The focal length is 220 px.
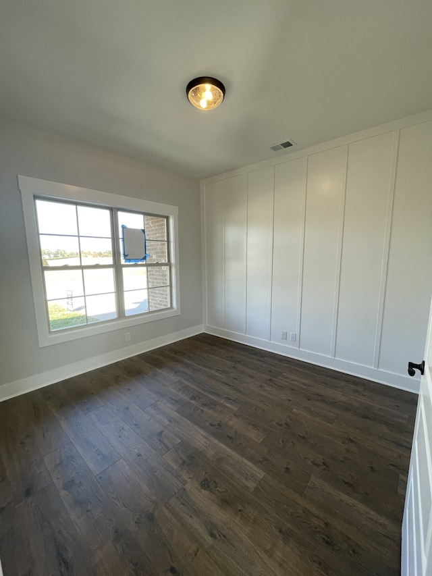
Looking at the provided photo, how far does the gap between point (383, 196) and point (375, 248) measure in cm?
53

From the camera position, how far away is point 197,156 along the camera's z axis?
116 inches

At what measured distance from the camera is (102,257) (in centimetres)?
292

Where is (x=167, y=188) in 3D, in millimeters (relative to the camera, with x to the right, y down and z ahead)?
(-752, -1547, 3434)

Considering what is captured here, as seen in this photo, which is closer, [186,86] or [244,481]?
[244,481]

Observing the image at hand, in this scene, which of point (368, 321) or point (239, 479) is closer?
point (239, 479)

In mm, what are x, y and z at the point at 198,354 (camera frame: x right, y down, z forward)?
(-262, 978, 3225)

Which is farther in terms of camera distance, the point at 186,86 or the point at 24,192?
the point at 24,192

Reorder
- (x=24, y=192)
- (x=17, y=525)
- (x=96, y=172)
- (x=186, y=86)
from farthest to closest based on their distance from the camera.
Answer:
1. (x=96, y=172)
2. (x=24, y=192)
3. (x=186, y=86)
4. (x=17, y=525)

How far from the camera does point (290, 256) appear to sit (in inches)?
118

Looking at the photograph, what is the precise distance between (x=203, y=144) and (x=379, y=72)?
1.67 m

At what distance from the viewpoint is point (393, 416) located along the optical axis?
6.40ft

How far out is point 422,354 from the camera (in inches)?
87.4

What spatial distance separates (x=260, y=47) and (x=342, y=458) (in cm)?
281

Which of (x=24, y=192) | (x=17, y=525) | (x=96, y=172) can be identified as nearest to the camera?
(x=17, y=525)

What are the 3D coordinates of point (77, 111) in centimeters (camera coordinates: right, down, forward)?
(-125, -160, 199)

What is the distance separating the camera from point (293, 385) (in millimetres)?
2426

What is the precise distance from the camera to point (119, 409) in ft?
6.78

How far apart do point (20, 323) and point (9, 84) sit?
2.05m

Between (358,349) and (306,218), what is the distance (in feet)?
5.56

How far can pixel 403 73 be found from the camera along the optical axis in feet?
5.24

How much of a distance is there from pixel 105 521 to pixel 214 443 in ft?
2.51

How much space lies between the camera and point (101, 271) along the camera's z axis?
2928 mm
